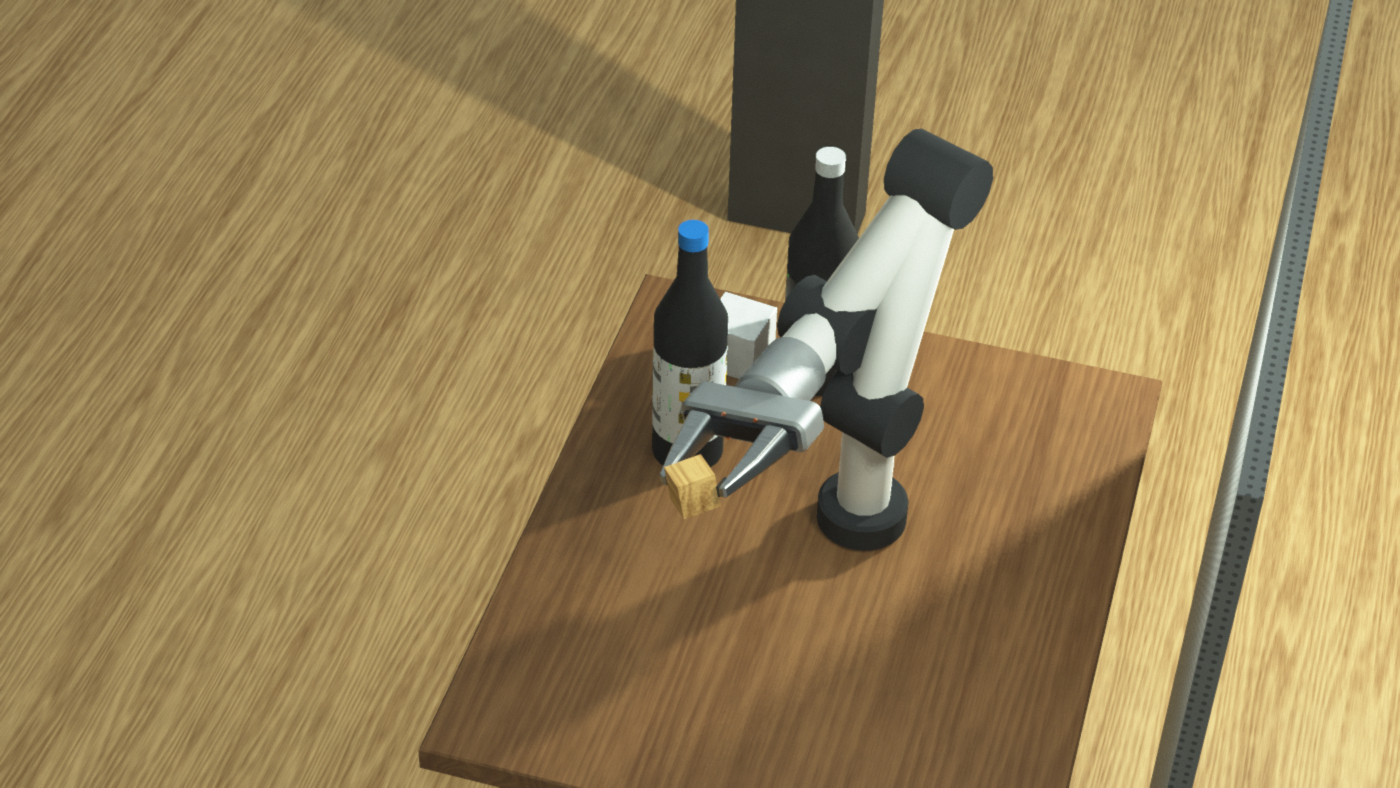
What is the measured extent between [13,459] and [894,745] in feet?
6.281

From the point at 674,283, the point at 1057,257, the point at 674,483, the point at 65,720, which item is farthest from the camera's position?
the point at 1057,257

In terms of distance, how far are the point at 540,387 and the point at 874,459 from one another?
1.534 m

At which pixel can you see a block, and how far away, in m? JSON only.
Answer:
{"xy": [692, 486], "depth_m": 2.273}

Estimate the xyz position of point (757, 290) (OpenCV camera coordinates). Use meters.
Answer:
(0.095, -0.171, 4.192)

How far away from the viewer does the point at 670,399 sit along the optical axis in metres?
2.615

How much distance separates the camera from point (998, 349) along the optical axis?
9.301ft

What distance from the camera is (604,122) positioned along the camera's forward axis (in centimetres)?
452.0

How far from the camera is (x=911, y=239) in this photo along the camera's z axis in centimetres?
240.6

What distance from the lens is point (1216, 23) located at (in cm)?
479.0

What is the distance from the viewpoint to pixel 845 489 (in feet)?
8.463

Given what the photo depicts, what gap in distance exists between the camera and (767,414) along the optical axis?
2341 millimetres

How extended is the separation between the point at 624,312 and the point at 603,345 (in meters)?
0.088

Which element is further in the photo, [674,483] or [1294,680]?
[1294,680]

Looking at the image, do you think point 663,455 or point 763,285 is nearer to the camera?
point 663,455

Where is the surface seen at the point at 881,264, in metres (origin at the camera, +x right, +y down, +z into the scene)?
(0.173, -0.124, 2.419)

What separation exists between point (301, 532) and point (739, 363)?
3.942 feet

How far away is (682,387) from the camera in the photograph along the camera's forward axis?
102.24 inches
